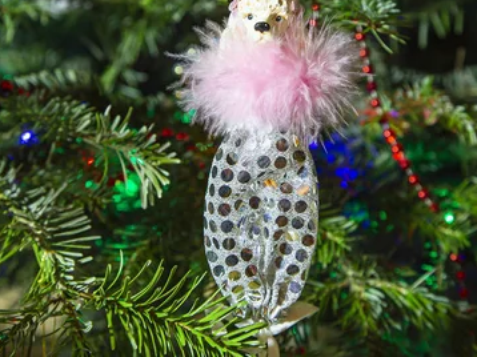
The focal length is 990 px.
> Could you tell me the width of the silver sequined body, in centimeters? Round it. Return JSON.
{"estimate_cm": 4}
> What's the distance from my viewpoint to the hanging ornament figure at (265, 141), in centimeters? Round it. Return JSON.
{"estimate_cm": 38}
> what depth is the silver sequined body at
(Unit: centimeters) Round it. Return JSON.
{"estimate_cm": 38}
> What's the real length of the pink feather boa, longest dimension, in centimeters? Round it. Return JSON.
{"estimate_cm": 7}
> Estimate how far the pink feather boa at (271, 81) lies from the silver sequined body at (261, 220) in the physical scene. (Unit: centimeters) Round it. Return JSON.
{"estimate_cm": 6}
